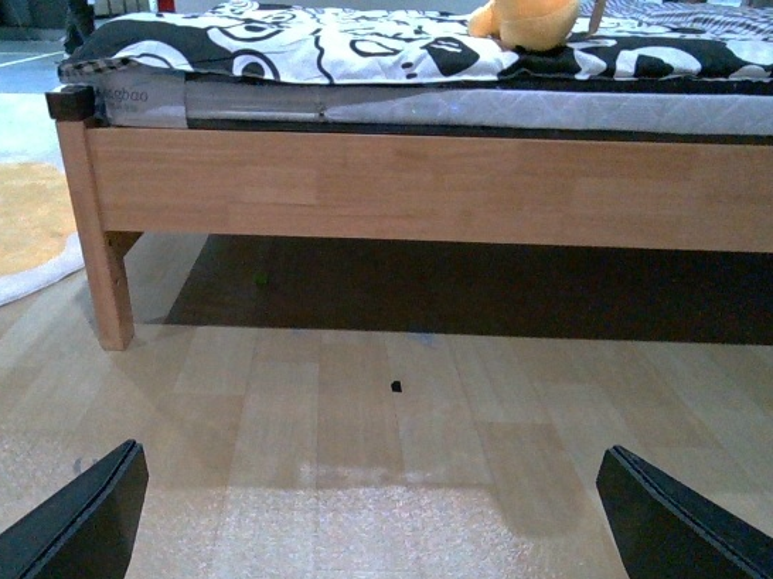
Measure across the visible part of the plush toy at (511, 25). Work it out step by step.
Real size ~ 15.4 cm
Edges: (469, 25), (572, 25)
Size in pixels = 572 - 469 = 103 px
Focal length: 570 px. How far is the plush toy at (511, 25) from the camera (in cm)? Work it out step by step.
Depth = focal length * real size / size in pixels = 570 * 15.4 / 103 = 85.2 cm
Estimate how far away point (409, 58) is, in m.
0.785
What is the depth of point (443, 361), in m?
1.054
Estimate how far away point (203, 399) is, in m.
0.934
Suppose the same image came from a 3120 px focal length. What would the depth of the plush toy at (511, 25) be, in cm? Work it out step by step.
Depth = focal length * real size / size in pixels = 3120 * 15.4 / 103 = 466.5 cm
